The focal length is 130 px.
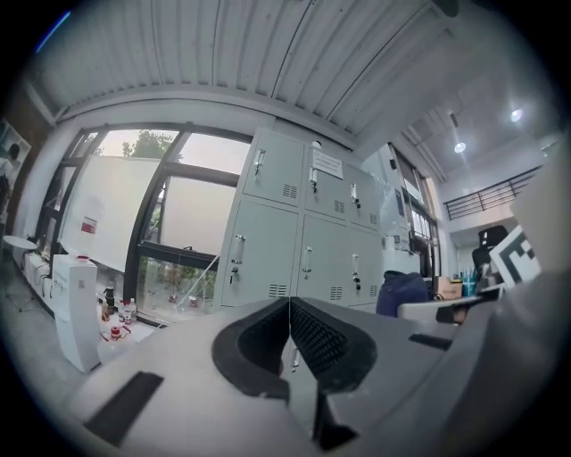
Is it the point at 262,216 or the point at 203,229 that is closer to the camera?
the point at 262,216

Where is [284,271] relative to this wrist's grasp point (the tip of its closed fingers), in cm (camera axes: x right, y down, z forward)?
(-2.5, 11.8, 42.2)

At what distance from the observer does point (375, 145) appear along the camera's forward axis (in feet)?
4.466

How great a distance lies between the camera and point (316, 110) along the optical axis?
51.49 inches

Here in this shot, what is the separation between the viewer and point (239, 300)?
452 mm

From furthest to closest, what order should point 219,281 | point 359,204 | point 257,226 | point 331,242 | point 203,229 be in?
point 203,229
point 359,204
point 331,242
point 257,226
point 219,281

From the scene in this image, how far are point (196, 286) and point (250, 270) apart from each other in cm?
102.1

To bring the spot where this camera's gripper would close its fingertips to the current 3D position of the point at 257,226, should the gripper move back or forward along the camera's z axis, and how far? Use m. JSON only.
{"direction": "forward", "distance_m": 0.424}

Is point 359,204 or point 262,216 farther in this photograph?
point 359,204

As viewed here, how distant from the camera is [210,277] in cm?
114.3

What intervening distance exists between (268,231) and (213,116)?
65.27 inches

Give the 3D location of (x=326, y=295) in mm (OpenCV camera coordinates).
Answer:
(178, 306, 573)

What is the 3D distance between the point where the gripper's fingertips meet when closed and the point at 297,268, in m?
0.459

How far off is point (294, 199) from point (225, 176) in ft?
3.239

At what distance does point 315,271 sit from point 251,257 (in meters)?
0.285

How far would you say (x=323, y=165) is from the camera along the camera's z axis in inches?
28.97

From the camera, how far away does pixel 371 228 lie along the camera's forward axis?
2.536 ft

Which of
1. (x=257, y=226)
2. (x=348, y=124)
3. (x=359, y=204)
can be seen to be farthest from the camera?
(x=348, y=124)

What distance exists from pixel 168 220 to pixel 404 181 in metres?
4.542

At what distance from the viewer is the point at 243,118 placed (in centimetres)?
122.6

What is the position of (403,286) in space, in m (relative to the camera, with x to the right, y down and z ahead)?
(0.156, 0.076, 0.142)

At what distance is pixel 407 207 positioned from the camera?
2542 mm

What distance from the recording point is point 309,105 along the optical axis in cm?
126.4

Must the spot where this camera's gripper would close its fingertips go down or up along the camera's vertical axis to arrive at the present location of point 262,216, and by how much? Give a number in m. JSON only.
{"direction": "up", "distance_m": 0.108}

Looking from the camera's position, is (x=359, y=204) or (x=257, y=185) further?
(x=359, y=204)

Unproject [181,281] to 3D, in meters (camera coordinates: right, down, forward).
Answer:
(-0.997, 0.487, 1.024)

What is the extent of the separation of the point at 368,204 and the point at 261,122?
139.8 cm
